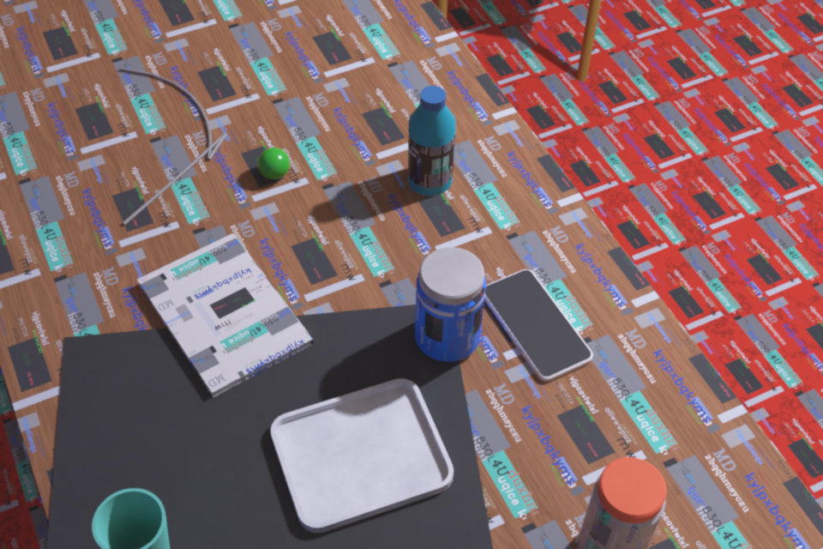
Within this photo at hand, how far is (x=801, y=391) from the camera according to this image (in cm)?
229.9

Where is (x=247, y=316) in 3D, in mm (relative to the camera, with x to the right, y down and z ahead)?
(-186, 48, 1248)

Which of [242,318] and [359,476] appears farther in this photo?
[242,318]

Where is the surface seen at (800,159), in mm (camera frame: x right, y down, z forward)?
(953, -281, 2707)

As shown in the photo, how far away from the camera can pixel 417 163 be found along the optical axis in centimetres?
134.0

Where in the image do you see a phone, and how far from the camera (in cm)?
(537,325), 125.1 cm

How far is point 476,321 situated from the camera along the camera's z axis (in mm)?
1181

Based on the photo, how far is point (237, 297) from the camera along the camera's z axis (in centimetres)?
126.5

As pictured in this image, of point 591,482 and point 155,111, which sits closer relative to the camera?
point 591,482

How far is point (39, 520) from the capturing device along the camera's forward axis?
2.10 metres

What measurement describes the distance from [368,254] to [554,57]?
175.1 centimetres

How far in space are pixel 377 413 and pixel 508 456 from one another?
147 millimetres

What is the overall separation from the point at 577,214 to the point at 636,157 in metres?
1.40

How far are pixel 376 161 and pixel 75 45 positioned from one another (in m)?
0.48

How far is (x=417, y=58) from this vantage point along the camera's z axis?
5.037ft

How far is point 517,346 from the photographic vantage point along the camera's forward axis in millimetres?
1238

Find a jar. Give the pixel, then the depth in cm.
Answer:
(624, 506), 97.4 cm

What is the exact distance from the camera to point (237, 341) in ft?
4.03

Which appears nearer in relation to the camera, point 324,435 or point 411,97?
point 324,435
